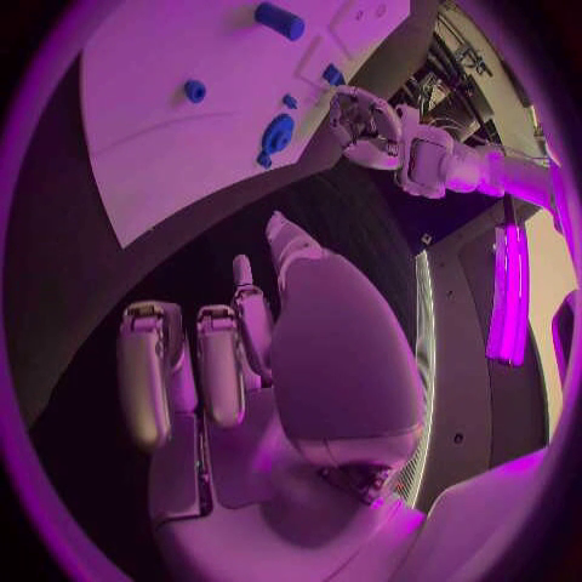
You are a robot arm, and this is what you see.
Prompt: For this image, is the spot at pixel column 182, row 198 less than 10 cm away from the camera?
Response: nope

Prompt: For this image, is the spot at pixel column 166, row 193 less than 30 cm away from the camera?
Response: yep

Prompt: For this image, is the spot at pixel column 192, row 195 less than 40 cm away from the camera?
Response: yep

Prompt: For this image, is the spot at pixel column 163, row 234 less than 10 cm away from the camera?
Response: nope

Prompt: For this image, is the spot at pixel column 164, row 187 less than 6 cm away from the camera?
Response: nope

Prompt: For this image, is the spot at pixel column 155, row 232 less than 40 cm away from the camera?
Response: yep

